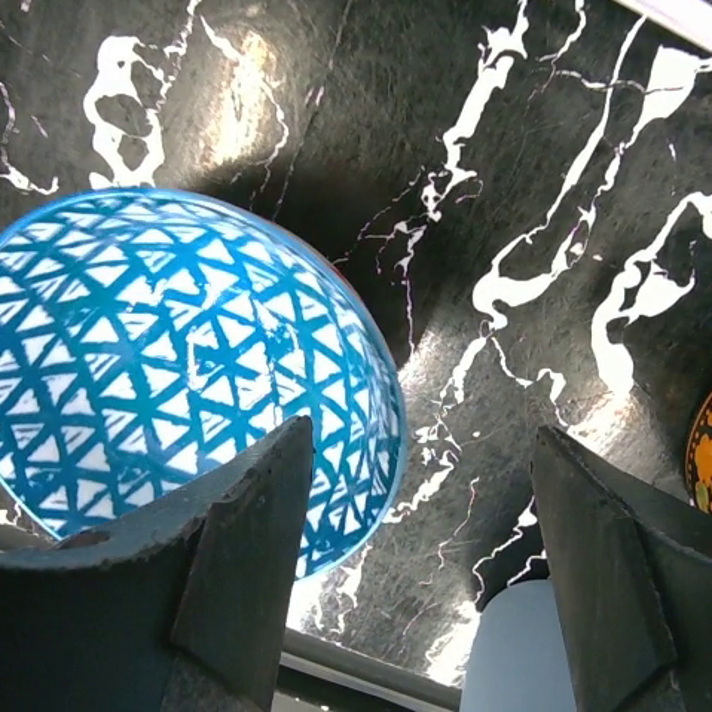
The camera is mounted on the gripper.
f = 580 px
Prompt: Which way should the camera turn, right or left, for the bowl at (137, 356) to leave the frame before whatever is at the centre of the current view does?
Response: right

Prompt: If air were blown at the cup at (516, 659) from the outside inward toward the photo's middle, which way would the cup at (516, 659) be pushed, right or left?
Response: left

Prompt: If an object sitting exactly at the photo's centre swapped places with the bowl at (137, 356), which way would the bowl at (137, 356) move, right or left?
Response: right

